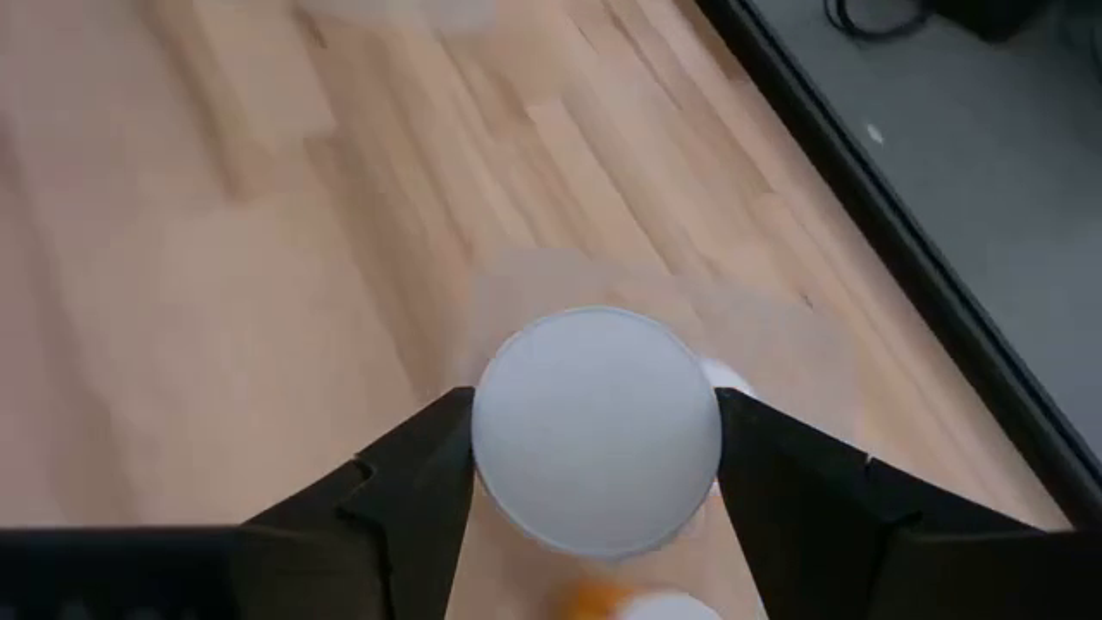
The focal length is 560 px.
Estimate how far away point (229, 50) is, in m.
0.289
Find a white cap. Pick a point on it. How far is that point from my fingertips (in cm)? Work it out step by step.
Where the fingertips would meet: at (602, 408), depth ≈ 10.9 cm
White cap: at (594, 424), depth ≈ 9.7 cm
Ahead = object depth - fingertip depth = 9.7 - 10.9 = -1.2 cm
Right of the fingertips ≈ -0.2 cm
Down from the fingertips ≈ 0.1 cm
Straight-line distance = sqrt(ahead^2 + right^2 + down^2) = sqrt((-1.2)^2 + (-0.2)^2 + 0.1^2) = 1.2 cm
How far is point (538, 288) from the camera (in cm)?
27.7
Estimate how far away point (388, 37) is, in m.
0.314
